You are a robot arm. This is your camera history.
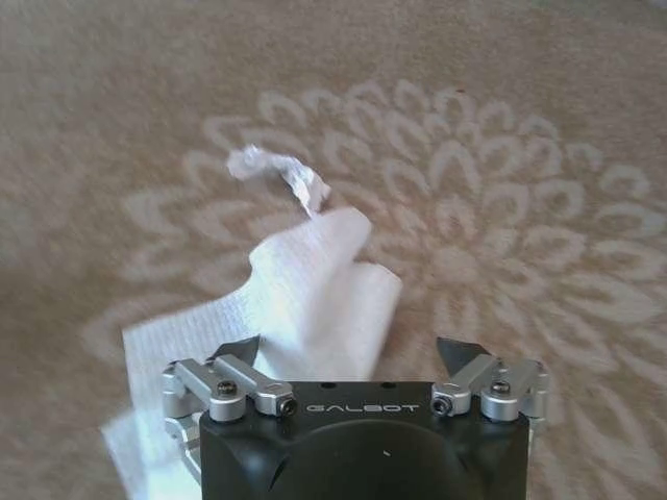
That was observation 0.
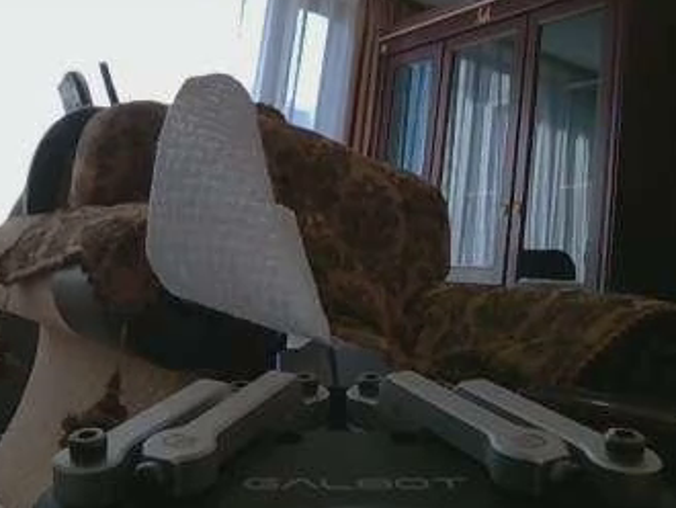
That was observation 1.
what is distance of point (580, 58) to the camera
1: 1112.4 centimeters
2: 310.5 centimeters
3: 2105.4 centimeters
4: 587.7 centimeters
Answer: 2
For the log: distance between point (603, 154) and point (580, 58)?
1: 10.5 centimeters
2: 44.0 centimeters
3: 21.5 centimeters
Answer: 2
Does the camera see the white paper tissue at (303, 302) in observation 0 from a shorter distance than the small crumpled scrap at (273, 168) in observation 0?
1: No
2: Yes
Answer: 2
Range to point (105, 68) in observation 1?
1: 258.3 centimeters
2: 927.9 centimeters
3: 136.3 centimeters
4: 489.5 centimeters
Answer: 1
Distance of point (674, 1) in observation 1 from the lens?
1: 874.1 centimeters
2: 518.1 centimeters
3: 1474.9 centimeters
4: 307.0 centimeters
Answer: 4
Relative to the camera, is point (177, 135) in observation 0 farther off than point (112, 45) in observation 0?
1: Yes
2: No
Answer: 2
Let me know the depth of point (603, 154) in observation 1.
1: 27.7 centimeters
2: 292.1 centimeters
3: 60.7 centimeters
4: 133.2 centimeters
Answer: 2
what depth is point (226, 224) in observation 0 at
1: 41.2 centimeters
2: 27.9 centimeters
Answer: 2
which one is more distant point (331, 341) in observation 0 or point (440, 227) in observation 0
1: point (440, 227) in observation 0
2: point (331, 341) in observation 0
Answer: 1
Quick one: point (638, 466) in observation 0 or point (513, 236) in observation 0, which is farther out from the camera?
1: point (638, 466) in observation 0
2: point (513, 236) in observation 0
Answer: 2
